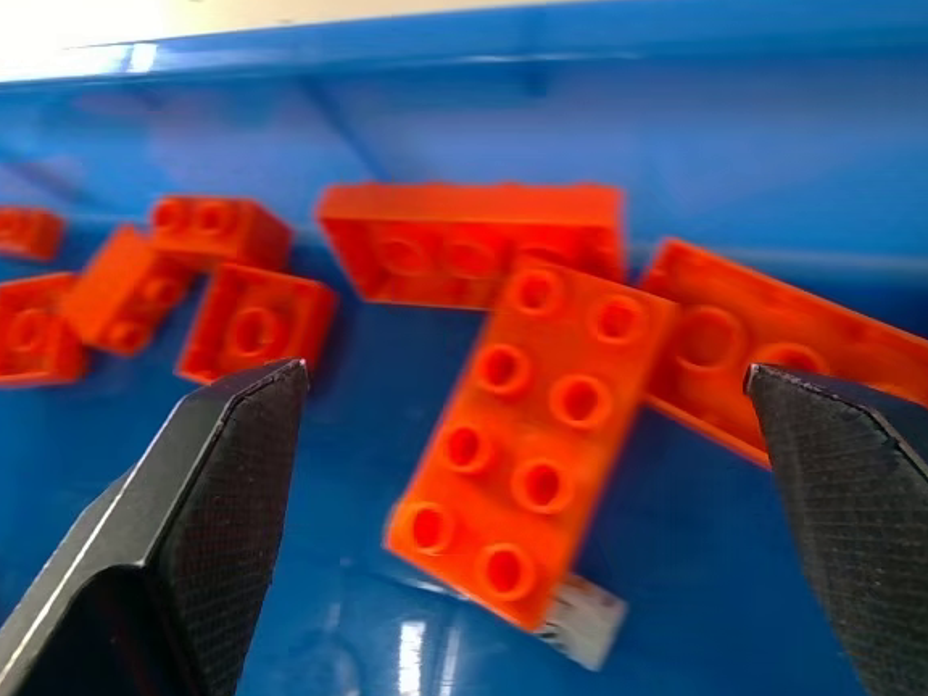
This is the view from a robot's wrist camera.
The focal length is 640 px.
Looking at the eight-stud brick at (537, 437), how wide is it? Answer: Just about 32 millimetres.
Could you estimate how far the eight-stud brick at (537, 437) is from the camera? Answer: Looks like 116 millimetres.
